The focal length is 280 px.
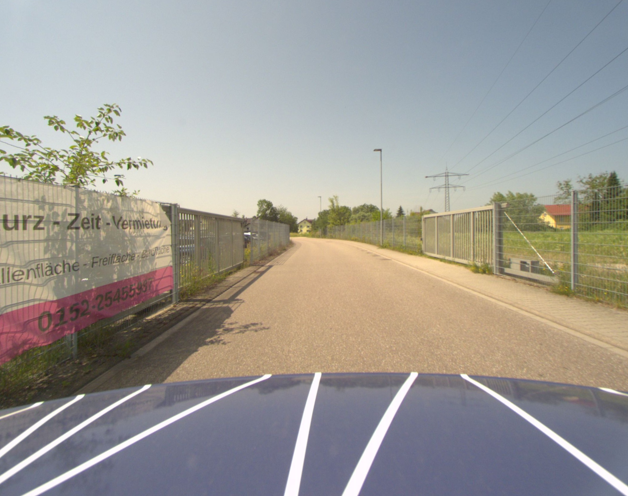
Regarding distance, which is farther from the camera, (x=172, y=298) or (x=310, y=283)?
(x=310, y=283)

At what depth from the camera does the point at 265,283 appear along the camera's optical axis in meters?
9.22

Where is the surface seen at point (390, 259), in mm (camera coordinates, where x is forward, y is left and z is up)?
(14077, -3798, -543)

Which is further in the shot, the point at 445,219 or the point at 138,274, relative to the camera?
the point at 445,219

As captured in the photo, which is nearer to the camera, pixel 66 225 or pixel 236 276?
pixel 66 225

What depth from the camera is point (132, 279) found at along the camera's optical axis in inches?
182

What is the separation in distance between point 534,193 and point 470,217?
162 ft

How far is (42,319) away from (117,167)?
2130mm

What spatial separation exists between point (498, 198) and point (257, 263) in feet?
162

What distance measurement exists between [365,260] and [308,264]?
2.88 m

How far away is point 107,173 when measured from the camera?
4.24 m

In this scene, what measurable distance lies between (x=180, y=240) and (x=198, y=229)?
3.68 feet

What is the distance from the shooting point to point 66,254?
11.0ft

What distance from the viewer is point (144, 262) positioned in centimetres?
487

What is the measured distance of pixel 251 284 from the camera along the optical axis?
9.17m

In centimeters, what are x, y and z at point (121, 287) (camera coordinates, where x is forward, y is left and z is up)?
(438, 289, -58)

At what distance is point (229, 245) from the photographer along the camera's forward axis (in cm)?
1054

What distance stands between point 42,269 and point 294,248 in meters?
22.8

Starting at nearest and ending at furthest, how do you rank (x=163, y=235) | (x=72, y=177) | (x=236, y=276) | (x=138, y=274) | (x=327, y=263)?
(x=72, y=177) < (x=138, y=274) < (x=163, y=235) < (x=236, y=276) < (x=327, y=263)

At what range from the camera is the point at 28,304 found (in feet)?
9.68

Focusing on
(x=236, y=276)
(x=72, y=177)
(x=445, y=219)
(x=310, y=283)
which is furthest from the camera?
(x=445, y=219)

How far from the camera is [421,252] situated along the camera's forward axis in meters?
14.2

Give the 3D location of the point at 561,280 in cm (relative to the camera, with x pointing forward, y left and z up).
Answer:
(581, -509, -66)
